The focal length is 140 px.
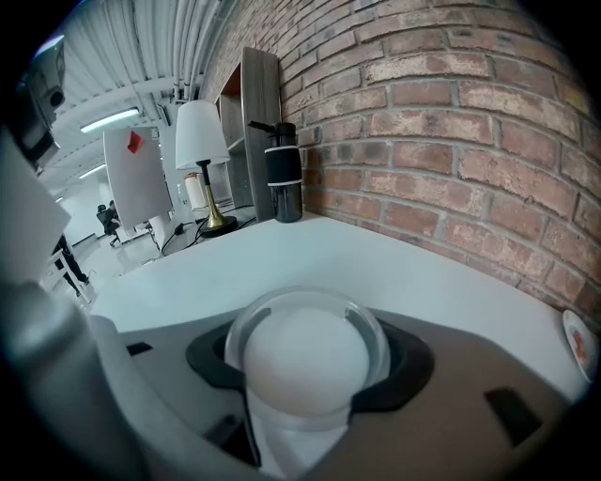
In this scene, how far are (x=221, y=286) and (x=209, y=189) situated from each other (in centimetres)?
33.2

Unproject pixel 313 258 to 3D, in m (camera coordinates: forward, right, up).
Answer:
(0.235, 0.017, -0.034)

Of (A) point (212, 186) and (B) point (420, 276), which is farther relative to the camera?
(A) point (212, 186)

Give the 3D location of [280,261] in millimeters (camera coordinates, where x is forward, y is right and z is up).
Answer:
(233, -38, -38)

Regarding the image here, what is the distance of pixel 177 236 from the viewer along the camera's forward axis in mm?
406

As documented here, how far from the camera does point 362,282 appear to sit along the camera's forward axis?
7.08 inches

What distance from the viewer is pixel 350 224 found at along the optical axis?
1.164 feet

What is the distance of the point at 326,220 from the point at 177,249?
0.432 meters

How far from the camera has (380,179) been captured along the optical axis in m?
0.258

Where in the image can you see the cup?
[305,356]

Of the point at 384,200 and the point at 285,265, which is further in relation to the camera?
the point at 384,200

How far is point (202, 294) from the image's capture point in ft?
0.553

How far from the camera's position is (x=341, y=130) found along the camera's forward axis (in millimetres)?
277

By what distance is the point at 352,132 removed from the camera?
0.261m

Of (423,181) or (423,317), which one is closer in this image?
(423,317)

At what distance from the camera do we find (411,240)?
0.813 feet

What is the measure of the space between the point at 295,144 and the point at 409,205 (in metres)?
0.288

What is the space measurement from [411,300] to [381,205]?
202 millimetres
